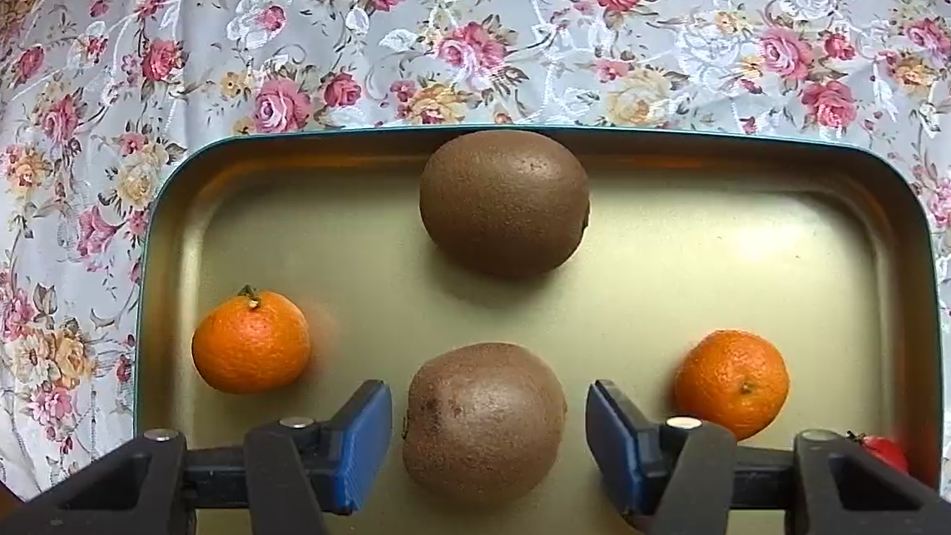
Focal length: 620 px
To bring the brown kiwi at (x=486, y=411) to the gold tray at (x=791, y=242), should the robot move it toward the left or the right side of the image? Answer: Right
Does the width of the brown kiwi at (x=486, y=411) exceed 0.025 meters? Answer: Yes
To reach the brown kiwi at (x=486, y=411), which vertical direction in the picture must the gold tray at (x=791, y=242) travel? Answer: Down
